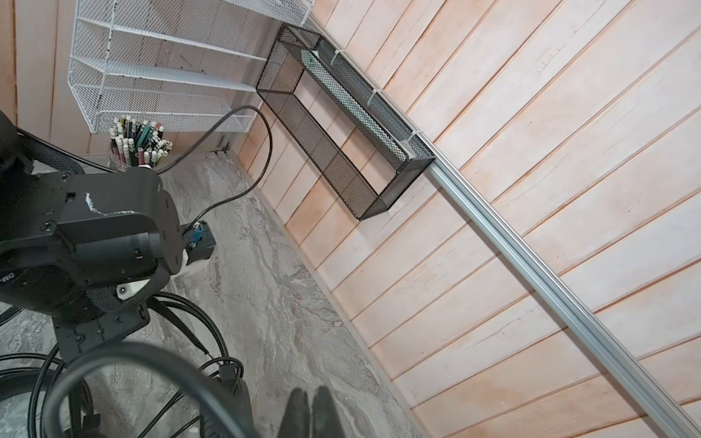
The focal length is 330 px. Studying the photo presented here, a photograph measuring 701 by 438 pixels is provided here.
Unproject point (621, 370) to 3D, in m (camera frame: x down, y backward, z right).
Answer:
(0.194, -0.511, 0.366)

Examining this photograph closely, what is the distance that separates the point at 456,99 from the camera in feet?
1.969

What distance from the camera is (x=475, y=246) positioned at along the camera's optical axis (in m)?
0.630

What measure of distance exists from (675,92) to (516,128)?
0.170 metres

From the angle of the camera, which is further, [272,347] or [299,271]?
[299,271]

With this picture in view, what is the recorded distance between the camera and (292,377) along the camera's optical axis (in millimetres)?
595

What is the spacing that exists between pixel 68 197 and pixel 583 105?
618mm

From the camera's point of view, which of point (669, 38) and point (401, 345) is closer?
point (669, 38)

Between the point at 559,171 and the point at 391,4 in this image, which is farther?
the point at 391,4

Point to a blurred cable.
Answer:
[189,379]

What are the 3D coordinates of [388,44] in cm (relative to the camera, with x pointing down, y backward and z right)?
(-31.0, -63.9, 6.6)

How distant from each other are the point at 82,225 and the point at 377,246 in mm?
597

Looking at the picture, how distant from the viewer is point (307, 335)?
0.670 meters

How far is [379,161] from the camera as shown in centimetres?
69.4

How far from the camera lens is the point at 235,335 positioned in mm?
575

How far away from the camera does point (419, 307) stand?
70.4cm

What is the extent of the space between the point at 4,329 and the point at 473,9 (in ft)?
2.663

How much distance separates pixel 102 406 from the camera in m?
0.402
